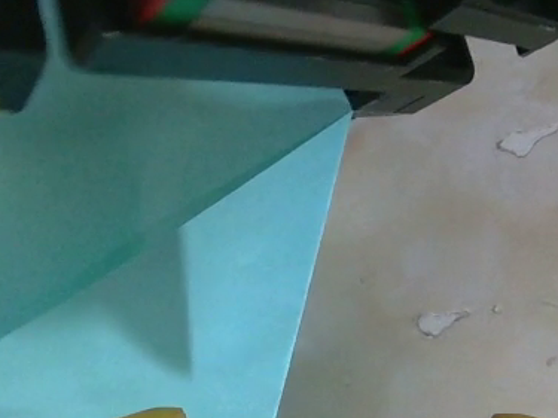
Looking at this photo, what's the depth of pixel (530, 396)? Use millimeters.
128 mm.
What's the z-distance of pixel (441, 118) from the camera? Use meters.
0.149 m.
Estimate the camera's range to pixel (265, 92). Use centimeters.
12.5 cm.
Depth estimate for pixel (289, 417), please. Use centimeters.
13.0 cm.
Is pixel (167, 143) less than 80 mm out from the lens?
No.
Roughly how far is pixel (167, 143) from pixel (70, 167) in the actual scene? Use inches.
0.9 in.
